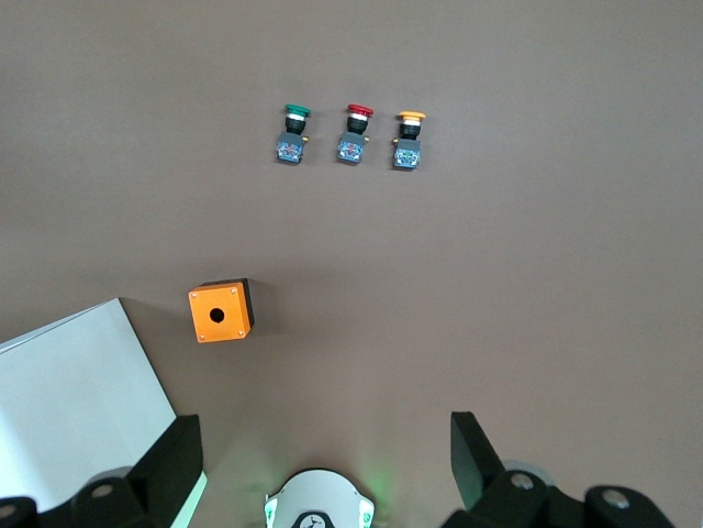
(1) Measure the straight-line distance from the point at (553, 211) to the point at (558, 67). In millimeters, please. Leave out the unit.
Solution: 207
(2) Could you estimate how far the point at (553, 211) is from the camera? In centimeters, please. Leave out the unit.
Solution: 64.9
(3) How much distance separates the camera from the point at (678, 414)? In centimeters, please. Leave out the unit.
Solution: 71.2
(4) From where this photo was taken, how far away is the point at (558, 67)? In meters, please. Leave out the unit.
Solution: 0.609
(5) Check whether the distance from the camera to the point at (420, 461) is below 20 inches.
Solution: no
